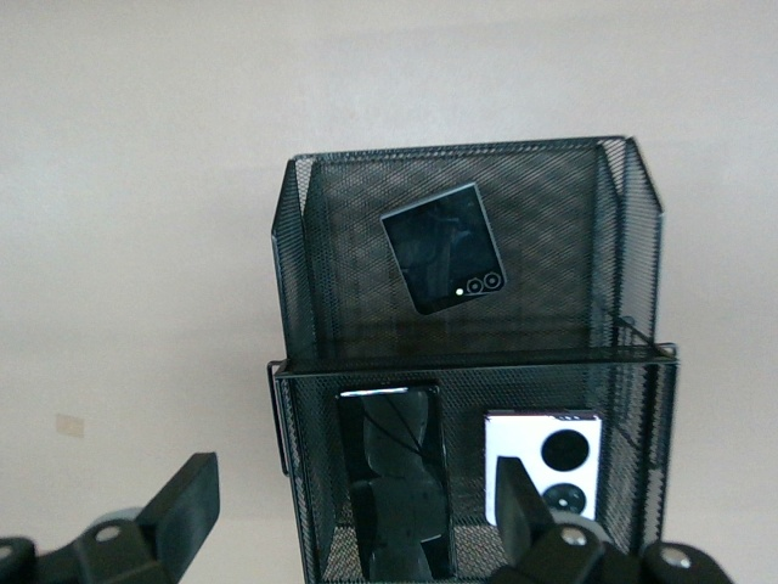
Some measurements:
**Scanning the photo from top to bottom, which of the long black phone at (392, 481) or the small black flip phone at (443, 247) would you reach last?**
the long black phone

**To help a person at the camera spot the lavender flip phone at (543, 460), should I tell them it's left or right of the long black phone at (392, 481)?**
right

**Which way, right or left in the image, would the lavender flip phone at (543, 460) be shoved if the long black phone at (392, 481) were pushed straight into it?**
right

